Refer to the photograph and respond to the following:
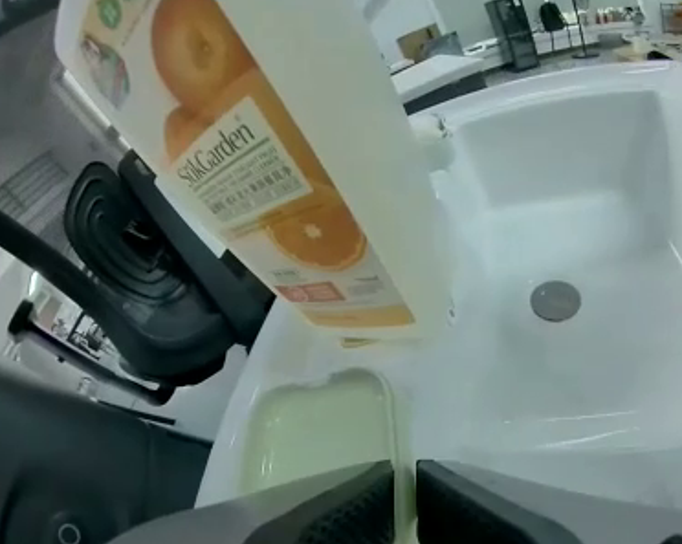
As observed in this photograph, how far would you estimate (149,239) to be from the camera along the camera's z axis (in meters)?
0.44

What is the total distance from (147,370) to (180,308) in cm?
12.2

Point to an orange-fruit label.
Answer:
[244,118]

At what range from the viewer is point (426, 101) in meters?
0.80

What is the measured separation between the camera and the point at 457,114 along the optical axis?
13.80 inches

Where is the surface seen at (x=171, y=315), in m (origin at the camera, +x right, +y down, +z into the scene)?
(-0.297, 0.066, 0.461)

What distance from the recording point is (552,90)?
276 mm

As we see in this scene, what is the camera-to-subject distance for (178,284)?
18.66 inches

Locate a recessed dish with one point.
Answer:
[305,446]

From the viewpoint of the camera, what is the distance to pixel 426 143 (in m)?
0.28

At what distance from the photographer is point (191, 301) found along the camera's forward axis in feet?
1.56

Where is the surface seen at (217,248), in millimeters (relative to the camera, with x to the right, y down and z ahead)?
(-207, -44, 469)

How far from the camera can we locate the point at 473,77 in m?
0.71

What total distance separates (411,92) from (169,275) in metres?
0.81
